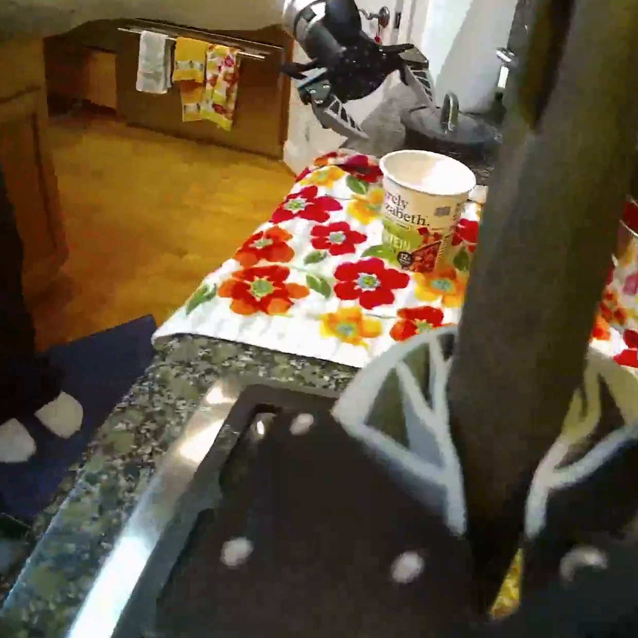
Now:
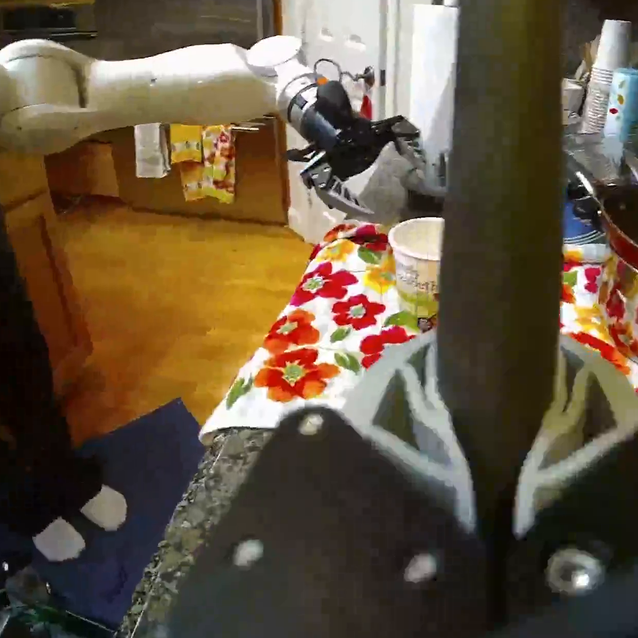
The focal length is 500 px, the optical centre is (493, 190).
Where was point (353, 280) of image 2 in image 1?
[337, 206]
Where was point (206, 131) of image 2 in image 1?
[211, 52]
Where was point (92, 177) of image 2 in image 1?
[92, 84]
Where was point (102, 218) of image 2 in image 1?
[96, 128]
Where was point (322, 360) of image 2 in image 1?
[292, 280]
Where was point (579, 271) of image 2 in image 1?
hidden
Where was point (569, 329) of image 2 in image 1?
hidden
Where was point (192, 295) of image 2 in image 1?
[176, 215]
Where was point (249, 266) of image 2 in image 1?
[237, 194]
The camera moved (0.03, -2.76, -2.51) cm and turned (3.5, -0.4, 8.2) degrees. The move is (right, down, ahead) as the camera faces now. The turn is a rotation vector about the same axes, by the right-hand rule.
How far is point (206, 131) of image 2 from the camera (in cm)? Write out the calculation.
In image 1: (211, 52)
Lens distortion: too large to triangulate
Depth by eye ≈ 227.0 cm
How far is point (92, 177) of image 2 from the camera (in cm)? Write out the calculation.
In image 1: (92, 84)
Lens distortion: too large to triangulate
Depth by eye ≈ 242.2 cm
